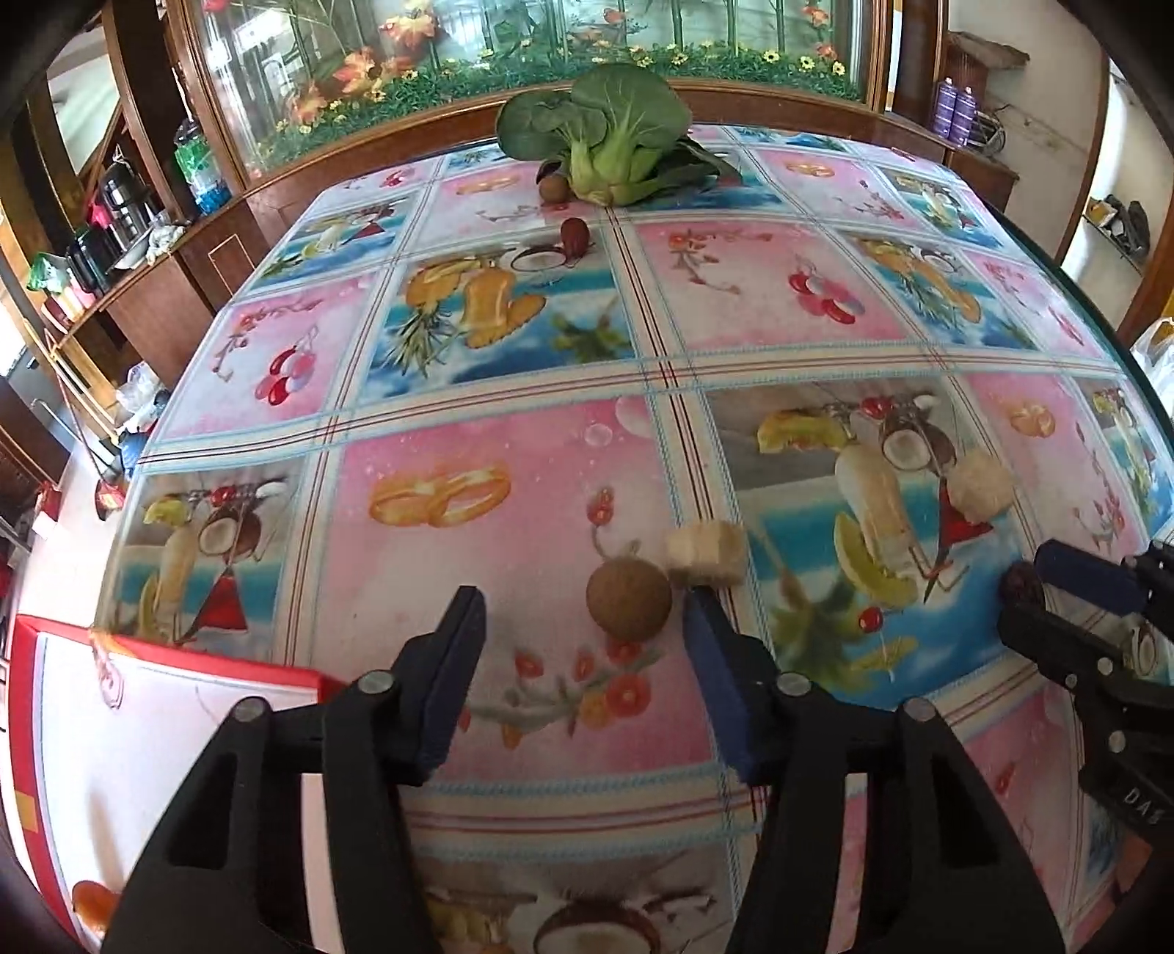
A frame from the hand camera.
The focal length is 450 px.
[request] With respect to the camera, is the green leafy vegetable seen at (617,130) moved farther or closer when it's brought to the round brown fruit seen at (629,594)?
[reply] closer
[request] is the round brown fruit seen at (629,594) more than 43 mm across
Reply YES or NO.
[reply] NO
[request] vertically in the picture, does the round brown fruit seen at (629,594) go down or up to reach the green leafy vegetable?
[reply] up
